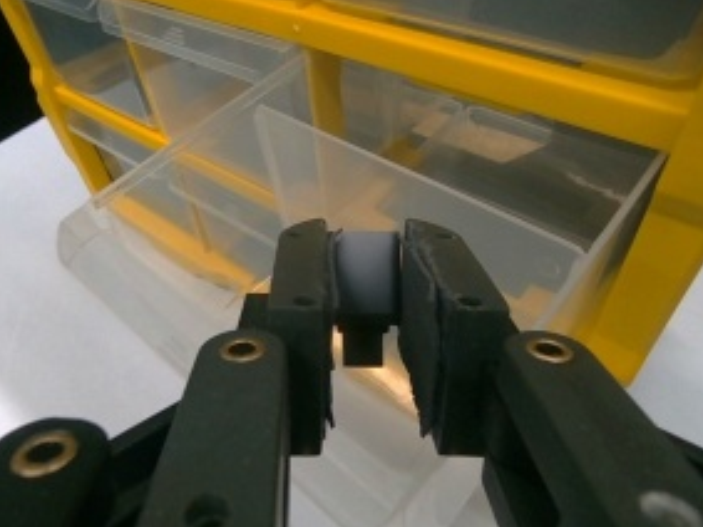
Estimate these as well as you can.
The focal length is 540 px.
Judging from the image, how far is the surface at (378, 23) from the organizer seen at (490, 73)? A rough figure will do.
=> 4 cm
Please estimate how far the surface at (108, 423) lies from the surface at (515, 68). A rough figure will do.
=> 29 cm
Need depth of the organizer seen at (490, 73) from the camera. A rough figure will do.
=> 15 cm
